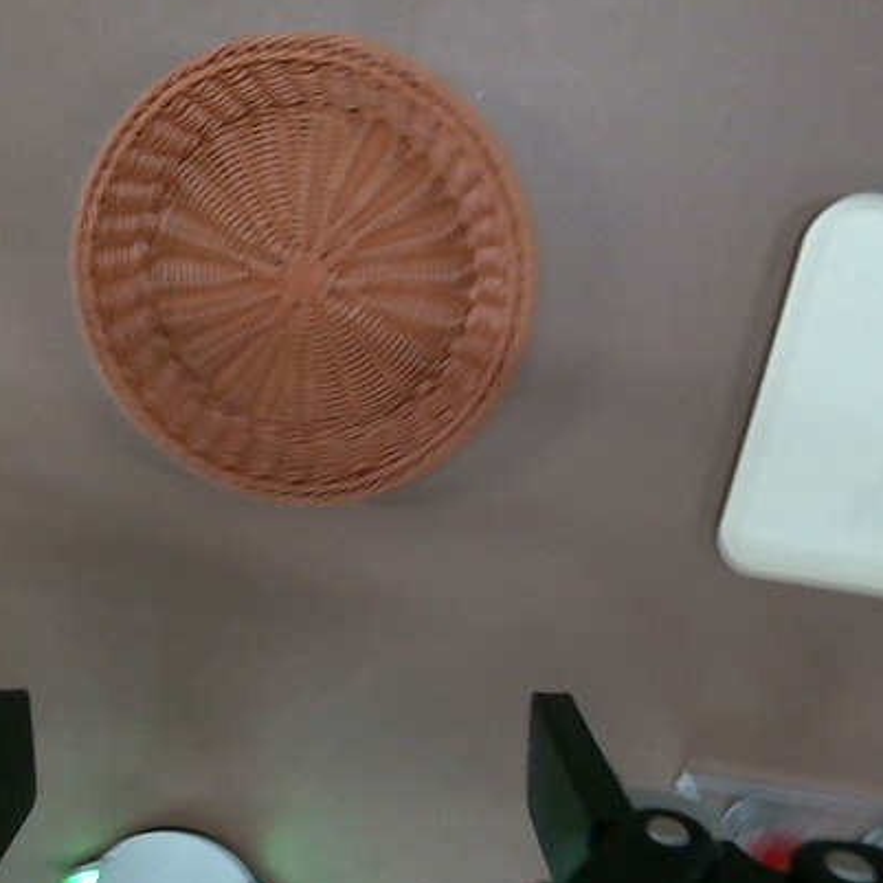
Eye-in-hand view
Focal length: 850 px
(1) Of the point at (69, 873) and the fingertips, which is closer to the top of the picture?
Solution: the fingertips
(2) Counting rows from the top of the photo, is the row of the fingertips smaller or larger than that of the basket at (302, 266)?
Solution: larger
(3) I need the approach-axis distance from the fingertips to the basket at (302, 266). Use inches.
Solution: 17.1
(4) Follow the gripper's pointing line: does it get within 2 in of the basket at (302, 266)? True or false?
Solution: false
